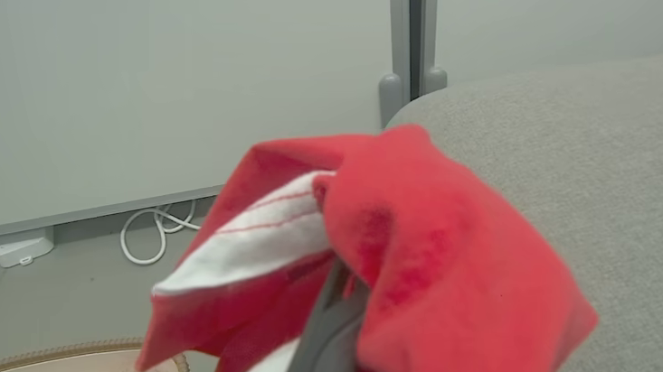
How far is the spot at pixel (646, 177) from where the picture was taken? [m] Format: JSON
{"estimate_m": 0.275}
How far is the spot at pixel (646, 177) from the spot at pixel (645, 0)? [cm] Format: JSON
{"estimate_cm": 62.4}
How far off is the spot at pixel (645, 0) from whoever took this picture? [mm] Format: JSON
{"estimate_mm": 708}
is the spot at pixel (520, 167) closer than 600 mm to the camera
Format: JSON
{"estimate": true}
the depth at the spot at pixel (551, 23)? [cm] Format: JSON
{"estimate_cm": 72.1}
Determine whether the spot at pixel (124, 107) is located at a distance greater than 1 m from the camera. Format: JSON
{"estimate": false}
